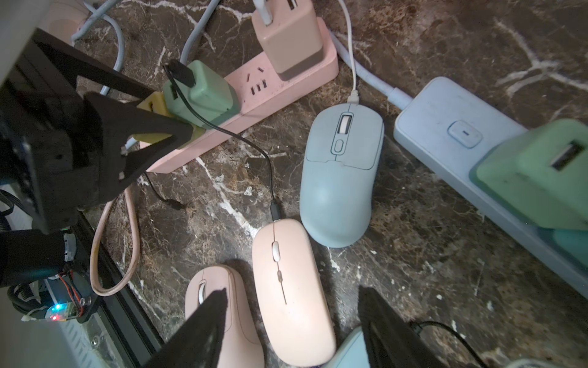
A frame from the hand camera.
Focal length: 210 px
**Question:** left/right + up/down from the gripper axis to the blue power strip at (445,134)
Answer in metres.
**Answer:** Go 0.099 m right and 0.054 m up.

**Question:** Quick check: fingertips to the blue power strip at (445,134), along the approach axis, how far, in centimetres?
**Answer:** Looks like 7.2 cm.

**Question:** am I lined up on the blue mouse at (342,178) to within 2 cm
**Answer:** no

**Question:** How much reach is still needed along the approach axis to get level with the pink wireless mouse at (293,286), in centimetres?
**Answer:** Estimated 4.9 cm.

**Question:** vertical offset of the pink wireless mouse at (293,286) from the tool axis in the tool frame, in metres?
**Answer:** The gripper should go 0.054 m down.

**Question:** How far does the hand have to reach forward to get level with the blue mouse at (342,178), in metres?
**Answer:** The blue mouse at (342,178) is 0.071 m ahead.

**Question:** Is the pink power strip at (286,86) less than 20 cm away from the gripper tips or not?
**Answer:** yes

